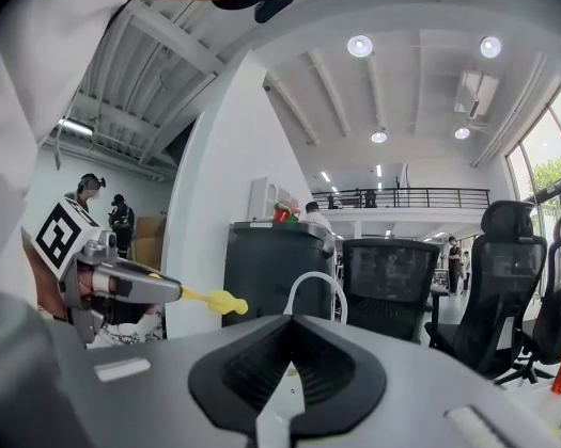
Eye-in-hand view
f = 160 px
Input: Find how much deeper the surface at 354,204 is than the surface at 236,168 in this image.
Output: 4.52 m
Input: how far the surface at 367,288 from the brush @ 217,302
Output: 0.82 m
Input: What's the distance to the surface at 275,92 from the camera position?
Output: 4.09 m
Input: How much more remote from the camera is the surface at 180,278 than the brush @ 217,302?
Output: 0.43 m
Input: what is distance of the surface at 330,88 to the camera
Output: 3.48 m
